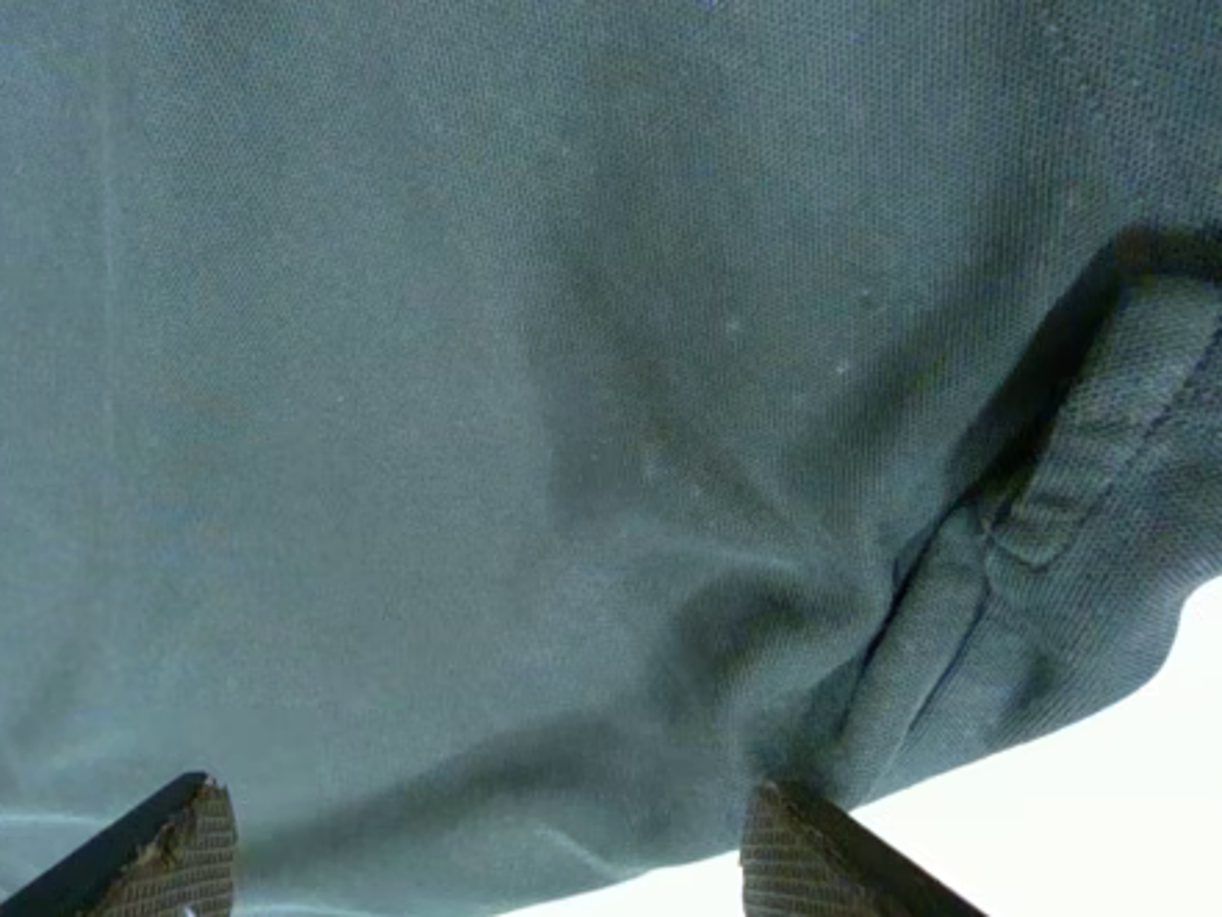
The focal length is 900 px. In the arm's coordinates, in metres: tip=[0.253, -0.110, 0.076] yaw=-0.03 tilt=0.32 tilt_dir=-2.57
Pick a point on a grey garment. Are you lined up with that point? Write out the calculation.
Grey garment: at (489, 419)
Going straight down, the gripper lands at: (613, 423)
Offset right in the image ≈ -0.024 m
Offset up in the image ≈ -0.004 m
Image right, in the arm's axes = (cos(yaw), sin(yaw)) = (cos(-0.03), sin(-0.03)) = (1.000, -0.030)
Image up, in the arm's axes = (-sin(yaw), cos(yaw)) = (0.030, 1.000)
Move = offset right * image right + offset up * image up = -0.024 * (1.000, -0.030) + (-0.004) * (0.030, 1.000) = (-0.024, -0.003) m
Target = tip + move = (0.253, -0.110) + (-0.024, -0.003) = (0.229, -0.113) m
Length of the move = sqrt((-0.024)^2 + (-0.003)^2) = 0.024 m
Lined up (within 0.02 m)? 0.024 >= 0.02, so no
